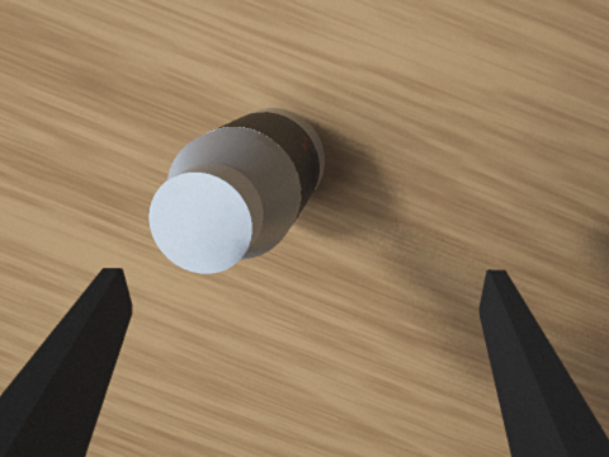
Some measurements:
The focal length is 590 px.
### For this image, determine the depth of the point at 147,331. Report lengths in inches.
About 11.6 in from the camera.

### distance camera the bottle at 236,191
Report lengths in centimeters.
16.3 cm, roughly.

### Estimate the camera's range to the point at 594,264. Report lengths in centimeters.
About 24.4 cm.

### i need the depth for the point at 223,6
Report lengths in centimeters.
23.9 cm, roughly.

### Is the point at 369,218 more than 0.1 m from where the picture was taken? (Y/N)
Y

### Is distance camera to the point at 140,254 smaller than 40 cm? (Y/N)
Y

